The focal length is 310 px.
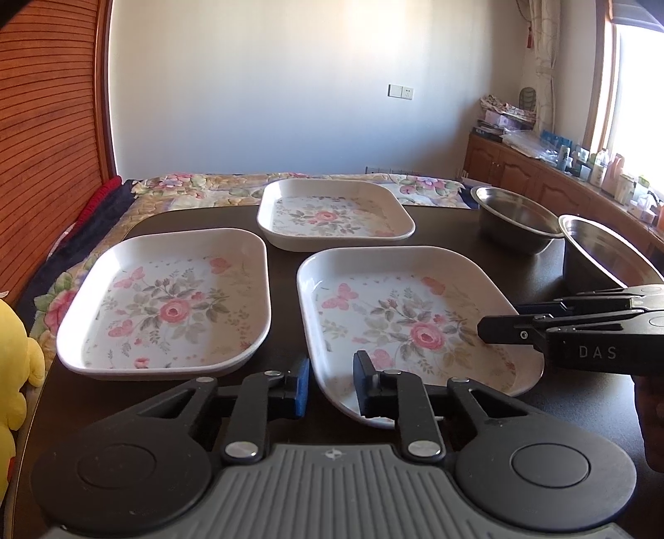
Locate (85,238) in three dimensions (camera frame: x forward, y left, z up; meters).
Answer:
(0.638, 0.687, 0.139)

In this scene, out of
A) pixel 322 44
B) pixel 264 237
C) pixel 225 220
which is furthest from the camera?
pixel 322 44

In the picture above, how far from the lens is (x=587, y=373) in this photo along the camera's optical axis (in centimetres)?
17.5

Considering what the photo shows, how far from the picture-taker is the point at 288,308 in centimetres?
21.3

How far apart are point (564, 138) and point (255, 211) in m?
1.998

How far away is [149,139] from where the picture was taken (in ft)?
5.218

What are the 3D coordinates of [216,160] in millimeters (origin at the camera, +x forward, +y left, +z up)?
(1791, 771, 838)

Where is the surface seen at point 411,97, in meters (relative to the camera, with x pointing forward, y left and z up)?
(1.733, -0.511, 1.277)

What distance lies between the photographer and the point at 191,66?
1.375 m

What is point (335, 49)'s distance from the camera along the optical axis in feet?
4.883

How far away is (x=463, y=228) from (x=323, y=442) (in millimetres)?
300

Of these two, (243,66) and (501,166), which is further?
(501,166)

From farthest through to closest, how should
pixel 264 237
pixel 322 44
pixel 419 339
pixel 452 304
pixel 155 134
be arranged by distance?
pixel 155 134 → pixel 322 44 → pixel 264 237 → pixel 452 304 → pixel 419 339

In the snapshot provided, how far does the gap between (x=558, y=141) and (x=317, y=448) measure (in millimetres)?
2128

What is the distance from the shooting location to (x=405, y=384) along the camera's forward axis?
0.302 feet

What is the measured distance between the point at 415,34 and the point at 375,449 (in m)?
2.256

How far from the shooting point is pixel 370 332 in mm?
197

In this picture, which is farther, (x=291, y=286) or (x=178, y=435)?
(x=291, y=286)

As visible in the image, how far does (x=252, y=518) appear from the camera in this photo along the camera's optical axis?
0.132 feet

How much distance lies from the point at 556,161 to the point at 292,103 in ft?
5.284

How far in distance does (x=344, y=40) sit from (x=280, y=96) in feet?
1.819

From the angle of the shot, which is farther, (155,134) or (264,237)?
(155,134)

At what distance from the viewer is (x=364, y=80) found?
1.635m
